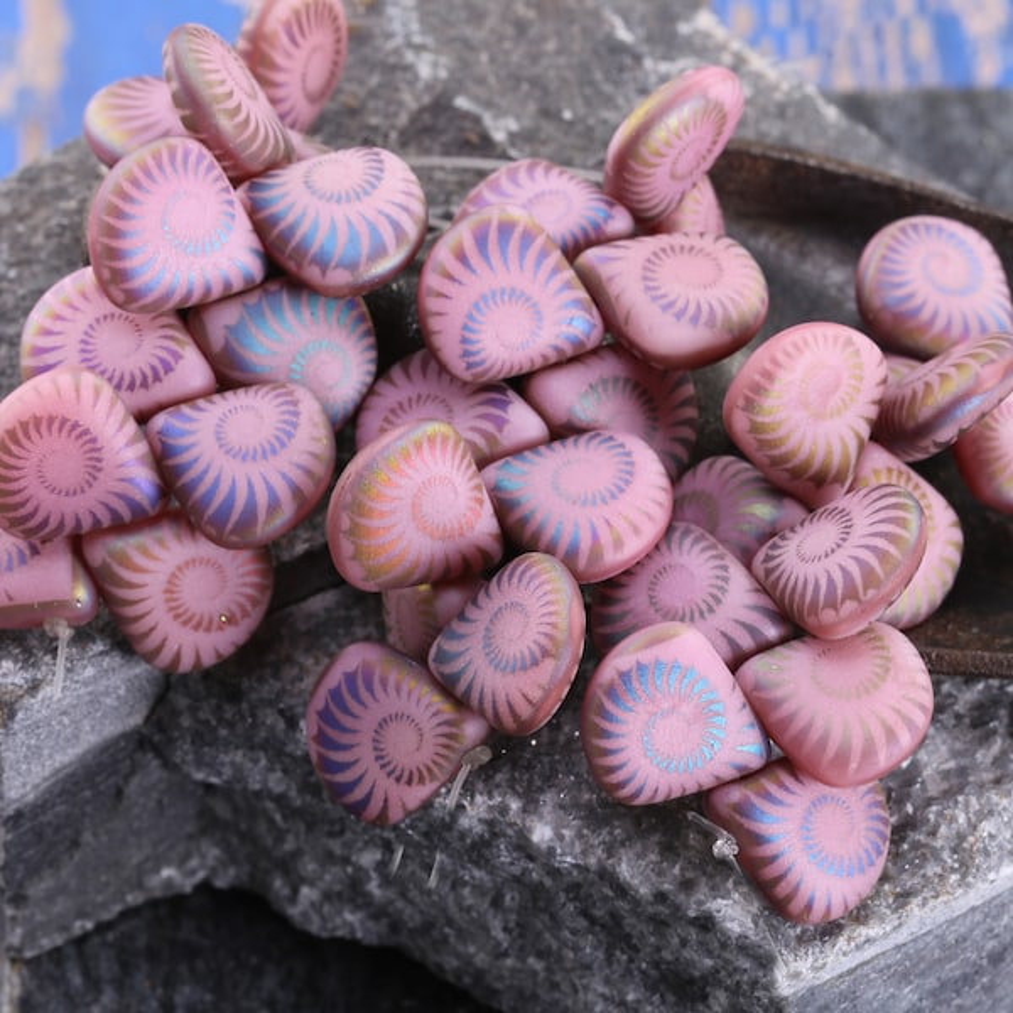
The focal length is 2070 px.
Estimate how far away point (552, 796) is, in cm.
19.4
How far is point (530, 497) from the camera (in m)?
0.189
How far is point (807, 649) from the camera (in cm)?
18.4
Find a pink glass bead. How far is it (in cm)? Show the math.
Location: (689, 596)
Edges: (598, 585), (790, 623)
Apparent size = √((790 - 598)² + (623 - 585)²) = 196 px
Actual size ≈ 1.8 cm
Depth = focal length × actual size / apparent size = 2070 × 1.8 / 196 = 19.0 cm
